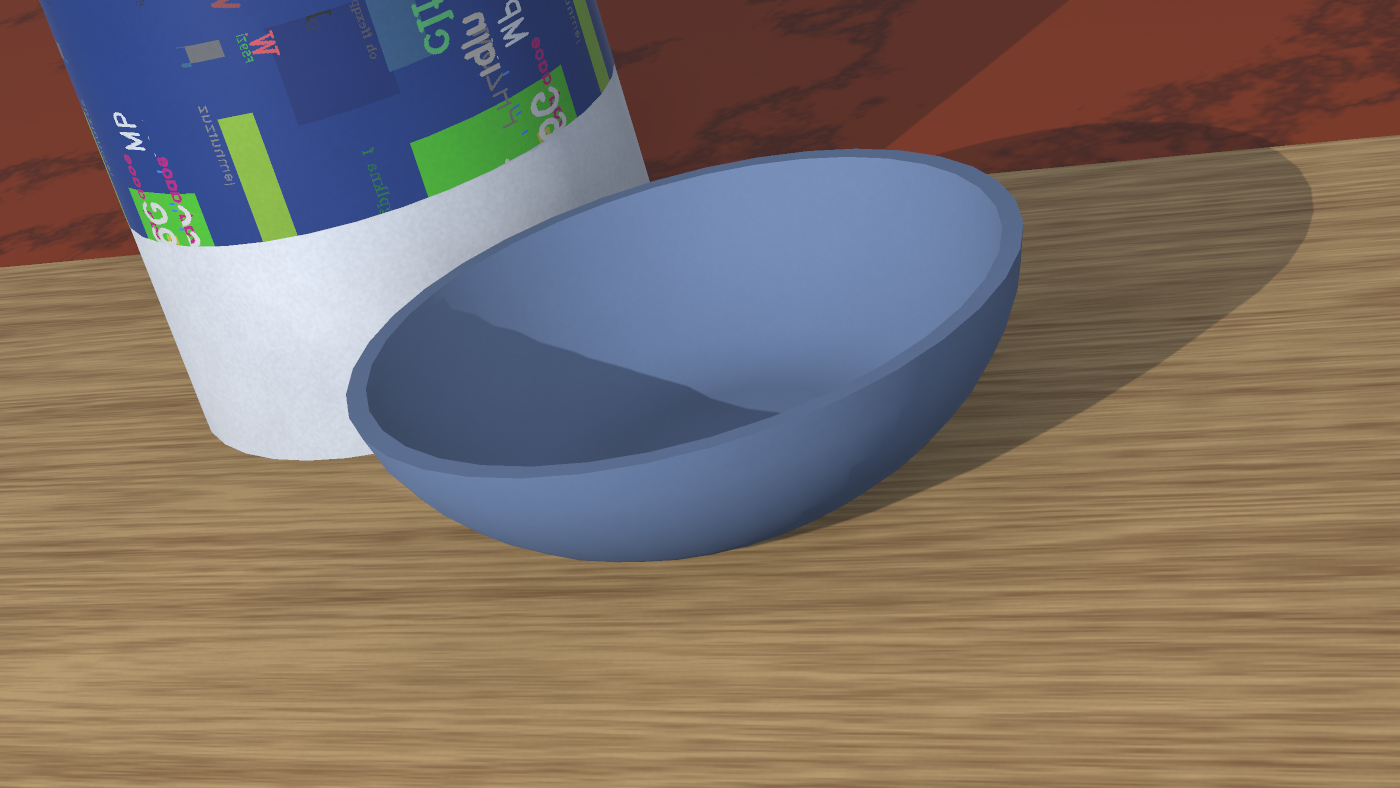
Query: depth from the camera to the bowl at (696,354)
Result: Approx. 0.407 metres
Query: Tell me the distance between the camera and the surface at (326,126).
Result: Approx. 0.397 metres
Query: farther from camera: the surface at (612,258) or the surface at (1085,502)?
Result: The surface at (612,258)
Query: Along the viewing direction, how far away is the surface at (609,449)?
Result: Approx. 0.391 metres
